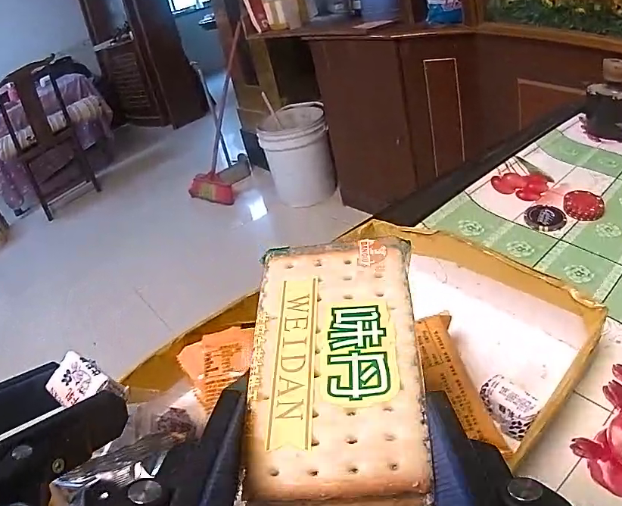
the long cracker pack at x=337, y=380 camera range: 4.6 in
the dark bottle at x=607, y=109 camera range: 17.3 in
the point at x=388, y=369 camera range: 4.6 in
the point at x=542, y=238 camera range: 13.3 in
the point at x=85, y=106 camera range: 111.0 in
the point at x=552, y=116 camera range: 20.3 in
